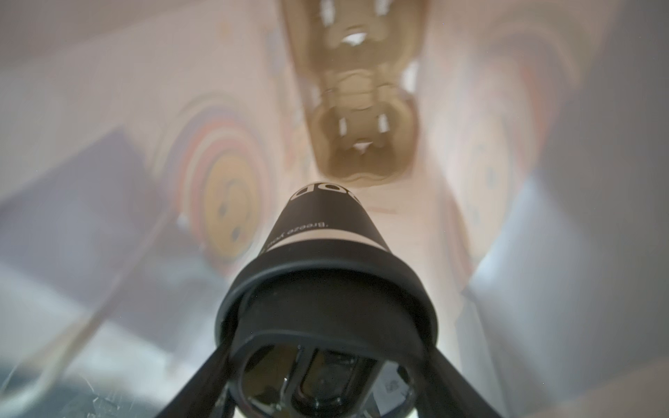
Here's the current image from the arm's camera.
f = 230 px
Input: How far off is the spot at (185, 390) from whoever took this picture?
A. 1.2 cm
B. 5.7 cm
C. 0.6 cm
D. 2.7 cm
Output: B.
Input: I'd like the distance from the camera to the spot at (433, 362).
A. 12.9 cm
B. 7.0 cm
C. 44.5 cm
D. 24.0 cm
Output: B.
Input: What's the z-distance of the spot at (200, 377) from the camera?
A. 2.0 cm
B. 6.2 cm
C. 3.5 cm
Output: B.
